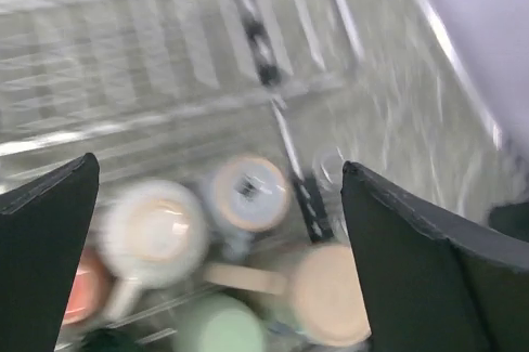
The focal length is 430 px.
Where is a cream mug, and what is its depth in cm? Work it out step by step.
Position in the image: (154, 230)
Opposite edges: (101, 252), (207, 247)
Size in pixels = √((207 − 101)² + (252 − 247)²) = 106 px
Real size ≈ 9.1 cm
Depth = focal length × real size ÷ size in pixels = 430 × 9.1 ÷ 106 = 36.9 cm
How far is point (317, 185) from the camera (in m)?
0.478
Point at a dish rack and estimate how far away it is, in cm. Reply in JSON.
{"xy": [173, 50], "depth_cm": 53.8}
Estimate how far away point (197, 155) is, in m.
0.513
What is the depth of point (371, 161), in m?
0.572
